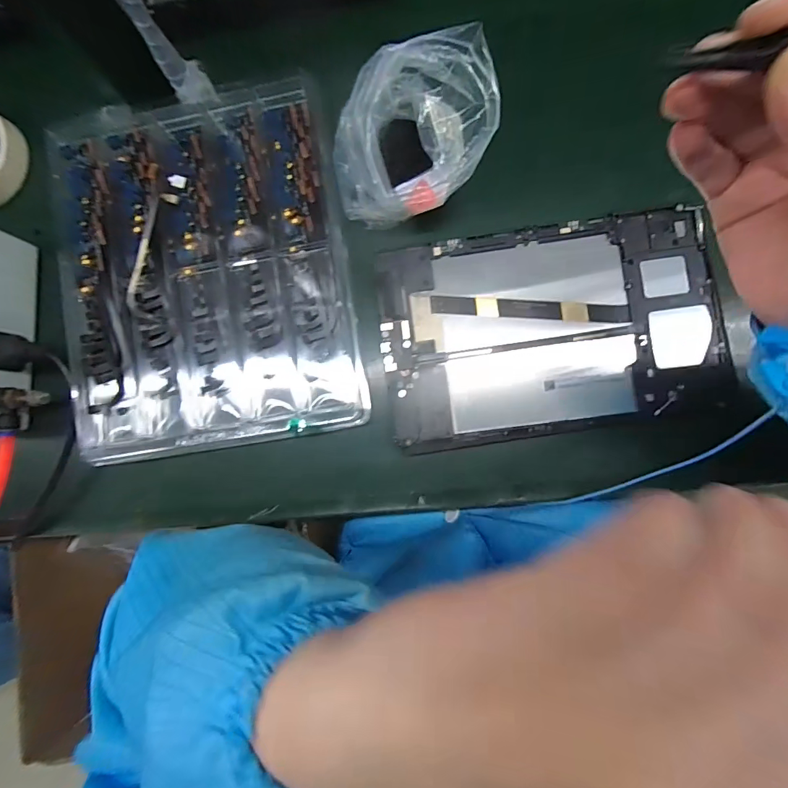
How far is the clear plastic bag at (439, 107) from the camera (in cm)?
28.7
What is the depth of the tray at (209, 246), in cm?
32.3
